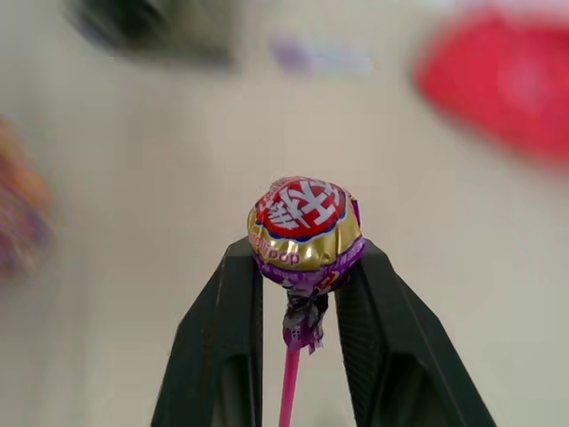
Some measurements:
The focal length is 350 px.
I'd like the distance from the camera to the purple lollipop located at 305,234. Answer in inches.
The distance between the lens and the purple lollipop located at 305,234 is 2.8 inches.
Checking: how far is the surface at 348,342 from my camera right now, in inches?
From the viewpoint of this photo, the surface at 348,342 is 3.0 inches away.
please estimate depth for the surface at 191,335
Answer in inches.
The surface at 191,335 has a depth from the camera of 2.5 inches.
